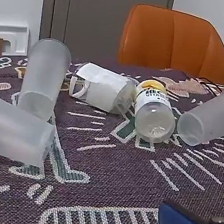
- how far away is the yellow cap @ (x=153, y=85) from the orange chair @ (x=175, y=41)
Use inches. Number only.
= 24.5
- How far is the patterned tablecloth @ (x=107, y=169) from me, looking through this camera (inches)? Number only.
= 14.5
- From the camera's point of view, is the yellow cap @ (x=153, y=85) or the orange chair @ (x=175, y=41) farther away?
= orange chair
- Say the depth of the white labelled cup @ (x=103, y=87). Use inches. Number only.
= 18.8
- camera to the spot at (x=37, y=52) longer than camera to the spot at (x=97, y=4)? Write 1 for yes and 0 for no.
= 0
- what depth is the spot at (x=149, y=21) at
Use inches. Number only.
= 38.7
